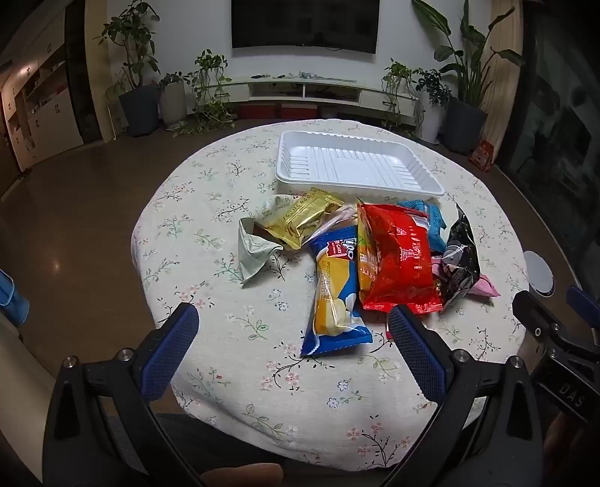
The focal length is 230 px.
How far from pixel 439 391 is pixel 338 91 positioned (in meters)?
2.387

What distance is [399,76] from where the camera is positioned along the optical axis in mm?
1592

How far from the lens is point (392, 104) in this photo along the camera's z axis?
180.5 cm

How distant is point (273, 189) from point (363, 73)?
2144 mm

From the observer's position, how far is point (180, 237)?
0.286 metres

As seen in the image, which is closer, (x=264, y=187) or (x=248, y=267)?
(x=248, y=267)

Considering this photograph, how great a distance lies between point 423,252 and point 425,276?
0.88 inches

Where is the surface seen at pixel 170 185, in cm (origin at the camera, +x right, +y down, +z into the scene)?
(-22.6, -10.2, 37.6)

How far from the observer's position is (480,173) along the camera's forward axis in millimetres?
1637

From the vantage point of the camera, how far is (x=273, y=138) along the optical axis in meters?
0.522

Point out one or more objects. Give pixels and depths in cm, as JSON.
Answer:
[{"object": "black bag", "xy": [459, 258], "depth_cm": 20.8}, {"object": "pink packet", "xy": [485, 288], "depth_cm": 19.7}, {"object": "pale green wrapper", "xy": [255, 251], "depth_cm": 22.5}, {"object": "blue-and-yellow cake packet", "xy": [335, 296], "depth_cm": 19.3}, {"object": "empty white tray", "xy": [356, 165], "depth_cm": 43.6}, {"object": "floral cloth", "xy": [233, 374], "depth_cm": 16.7}]

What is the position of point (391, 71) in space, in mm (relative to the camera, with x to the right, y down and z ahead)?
(932, -1604, 1606)

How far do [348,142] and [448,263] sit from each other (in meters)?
0.362

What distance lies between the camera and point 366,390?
0.154m

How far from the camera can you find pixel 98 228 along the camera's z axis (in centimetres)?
111.6

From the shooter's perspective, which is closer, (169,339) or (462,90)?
(169,339)

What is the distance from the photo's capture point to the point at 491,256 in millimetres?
250

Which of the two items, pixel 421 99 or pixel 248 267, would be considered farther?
pixel 421 99
